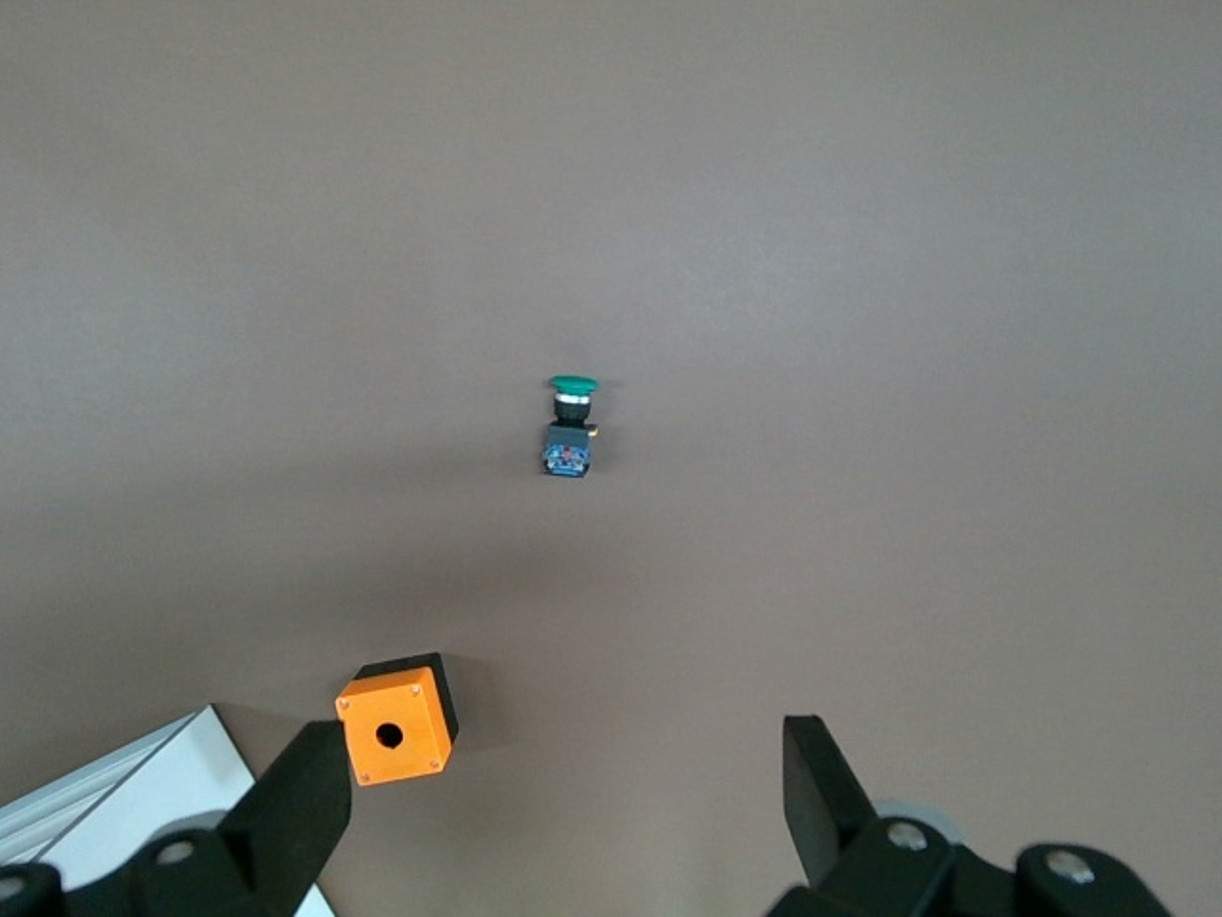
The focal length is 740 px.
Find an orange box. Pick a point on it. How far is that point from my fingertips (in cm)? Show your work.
Where the fingertips would meet: pixel (566, 730), depth ≈ 16.4 cm
Orange box: pixel (396, 707), depth ≈ 59.3 cm
Ahead = object depth - fingertip depth = 59.3 - 16.4 = 42.9 cm
Right of the fingertips ≈ -16.6 cm
Down from the fingertips ≈ 13.9 cm
Distance = √(ahead² + right² + down²) = √(42.9² + (-16.6)² + 13.9²) = 48.1 cm
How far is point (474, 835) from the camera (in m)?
0.676
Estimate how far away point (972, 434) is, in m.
0.610
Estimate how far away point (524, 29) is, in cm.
56.4
